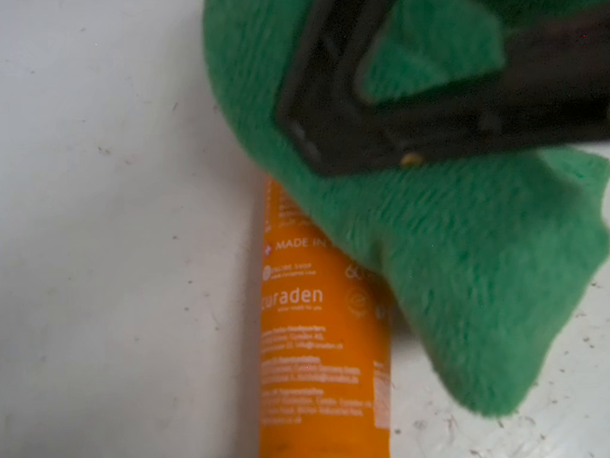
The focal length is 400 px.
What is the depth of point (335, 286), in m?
0.091
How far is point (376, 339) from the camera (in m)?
0.093
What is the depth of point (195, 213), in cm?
11.5
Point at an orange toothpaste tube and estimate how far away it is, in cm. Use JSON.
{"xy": [324, 332], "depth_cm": 8.9}
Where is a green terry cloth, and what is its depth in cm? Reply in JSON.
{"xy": [482, 235], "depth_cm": 6.6}
